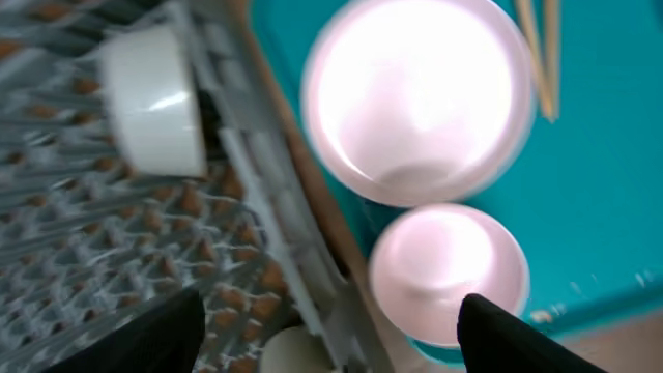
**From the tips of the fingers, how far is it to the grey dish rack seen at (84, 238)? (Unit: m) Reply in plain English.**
From the end effector fingertips to the grey dish rack seen at (84, 238) it is 0.39 m.

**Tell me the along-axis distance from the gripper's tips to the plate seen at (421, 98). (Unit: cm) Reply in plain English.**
Along the tool axis, the plate seen at (421, 98) sits beyond the tool tip by 23 cm.

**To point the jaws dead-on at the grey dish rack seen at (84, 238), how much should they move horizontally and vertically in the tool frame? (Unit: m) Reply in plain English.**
The in-plane displacement from the gripper axis to the grey dish rack seen at (84, 238) amounts to 0.27 m to the left and 0.14 m down.

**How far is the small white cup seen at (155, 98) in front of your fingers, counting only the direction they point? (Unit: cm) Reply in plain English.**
The fingertips would come level with the small white cup seen at (155, 98) after a forward move of 14 cm.

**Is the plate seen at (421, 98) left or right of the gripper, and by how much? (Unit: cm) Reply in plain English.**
Measured sideways from the fingers, the position of the plate seen at (421, 98) is 8 cm to the right.

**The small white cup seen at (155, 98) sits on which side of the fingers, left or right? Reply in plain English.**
With the gripper as reference, the small white cup seen at (155, 98) sits to the left.

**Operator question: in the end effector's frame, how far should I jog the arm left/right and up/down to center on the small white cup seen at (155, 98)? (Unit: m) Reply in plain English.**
To line the gripper up with the small white cup seen at (155, 98) in its own frame, it should move 0.11 m to the left and 0.03 m up.

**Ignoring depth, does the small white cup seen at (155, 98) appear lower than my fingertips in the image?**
No.

